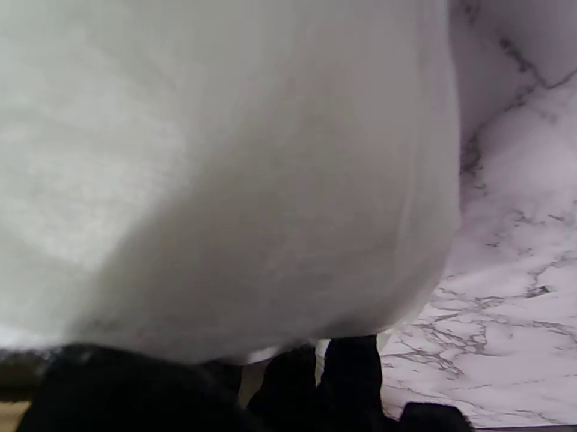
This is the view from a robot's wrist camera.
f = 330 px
The point at (484, 65) appears at a camera distance of 0.108 metres.
The point at (548, 66) has a depth from the camera of 0.107 metres.
distance from the point at (566, 222) to the point at (529, 411) is roughly 0.289 metres
The direct distance between the point at (548, 66) and the point at (506, 224) works out to 0.073 metres.
The camera's distance to the point at (529, 411) comes out to 0.331 metres.
